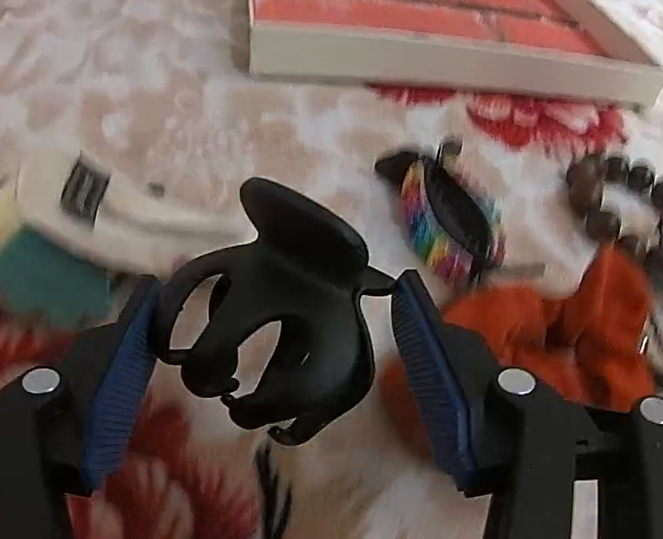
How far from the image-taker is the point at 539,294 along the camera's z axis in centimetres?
18.1

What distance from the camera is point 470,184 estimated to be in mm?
227

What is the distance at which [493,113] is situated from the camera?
11.83 inches

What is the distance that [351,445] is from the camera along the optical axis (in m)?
0.17

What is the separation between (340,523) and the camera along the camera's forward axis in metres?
0.15

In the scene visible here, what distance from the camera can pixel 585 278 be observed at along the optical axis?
0.17 metres

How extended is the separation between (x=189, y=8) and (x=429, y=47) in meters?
0.18

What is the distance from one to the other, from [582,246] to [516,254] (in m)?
0.04

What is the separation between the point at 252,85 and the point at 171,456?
21.7cm

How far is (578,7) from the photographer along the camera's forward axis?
41.5 centimetres

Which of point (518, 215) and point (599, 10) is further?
point (599, 10)

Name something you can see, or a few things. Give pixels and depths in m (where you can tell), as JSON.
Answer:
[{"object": "brick-lined tray", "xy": [449, 65], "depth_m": 0.293}, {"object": "orange scrunchie", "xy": [546, 335], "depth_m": 0.171}, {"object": "wooden bead bracelet", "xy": [637, 211]}, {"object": "rainbow-striped clip", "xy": [449, 224], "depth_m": 0.215}]

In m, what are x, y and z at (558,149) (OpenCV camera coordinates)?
(0.143, -0.068, 0.288)

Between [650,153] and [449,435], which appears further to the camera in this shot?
[650,153]

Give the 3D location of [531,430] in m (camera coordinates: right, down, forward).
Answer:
(0.030, 0.025, 0.069)

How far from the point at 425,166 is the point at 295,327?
0.458ft

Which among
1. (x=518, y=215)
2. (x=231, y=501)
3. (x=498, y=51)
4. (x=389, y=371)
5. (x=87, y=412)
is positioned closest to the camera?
(x=87, y=412)

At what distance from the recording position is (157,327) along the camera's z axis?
10.6cm
